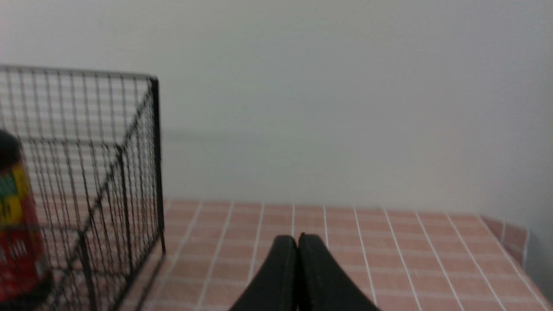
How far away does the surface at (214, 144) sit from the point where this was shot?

The camera is 58.3 cm from the surface at (214, 144).

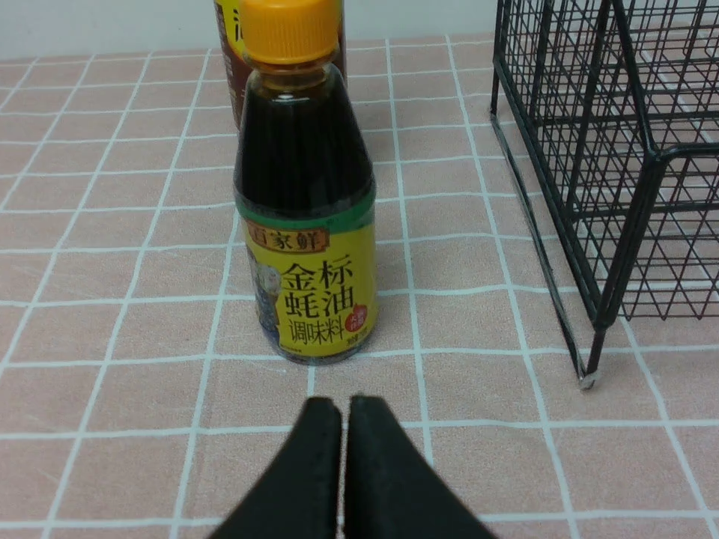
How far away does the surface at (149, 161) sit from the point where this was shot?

The camera is 44.1 cm from the surface at (149, 161).

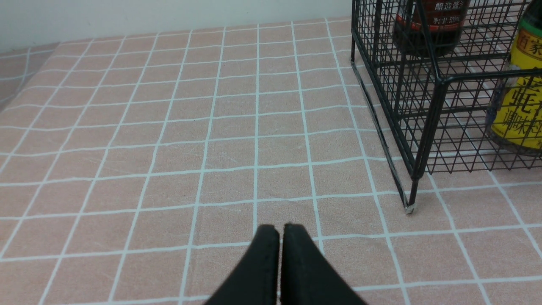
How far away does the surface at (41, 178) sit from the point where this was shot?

The camera is 34.7 cm from the surface at (41, 178).

